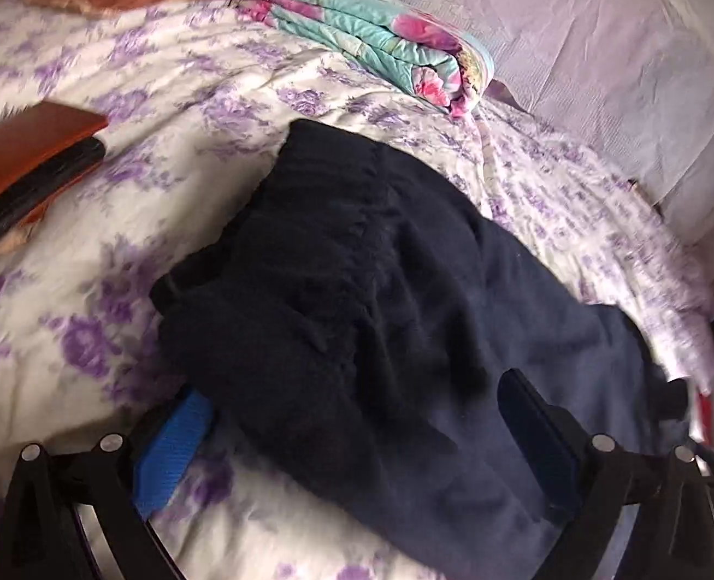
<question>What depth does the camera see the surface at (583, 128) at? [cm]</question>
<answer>approximately 64.2 centimetres</answer>
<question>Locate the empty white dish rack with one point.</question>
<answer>I don't see the empty white dish rack anywhere in the frame.</answer>
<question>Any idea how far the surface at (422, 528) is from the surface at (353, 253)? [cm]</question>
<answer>approximately 8.9 centimetres</answer>
